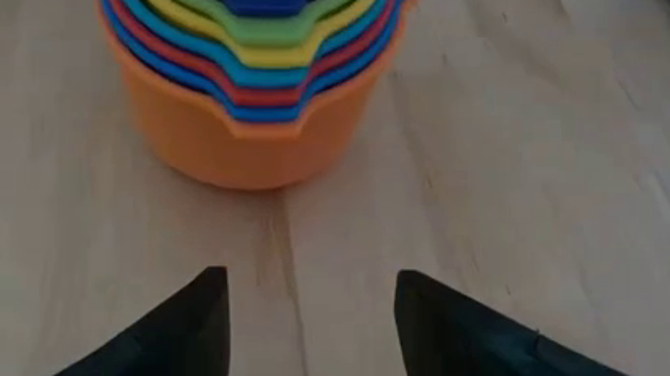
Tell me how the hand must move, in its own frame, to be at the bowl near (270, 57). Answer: 1.2 centimeters to the left, then 4.7 centimeters up, then 2.6 centimeters forward.
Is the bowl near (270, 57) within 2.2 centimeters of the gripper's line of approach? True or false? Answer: False.
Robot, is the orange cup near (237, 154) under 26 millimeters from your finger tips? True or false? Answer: False.
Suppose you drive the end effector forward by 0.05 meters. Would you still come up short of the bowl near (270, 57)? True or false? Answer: False.
